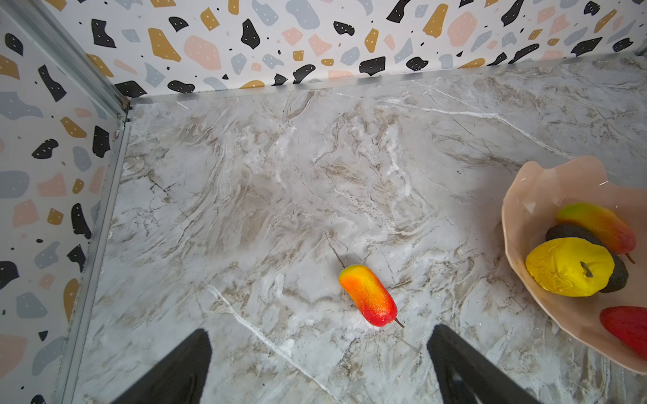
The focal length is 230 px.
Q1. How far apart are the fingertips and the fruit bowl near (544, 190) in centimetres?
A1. 42.6 cm

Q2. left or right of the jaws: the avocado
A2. Right

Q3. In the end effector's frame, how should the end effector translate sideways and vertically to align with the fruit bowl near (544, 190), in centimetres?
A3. Right: 34.1 cm, down: 3.9 cm

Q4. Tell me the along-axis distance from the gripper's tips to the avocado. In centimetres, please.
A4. 20.4 cm

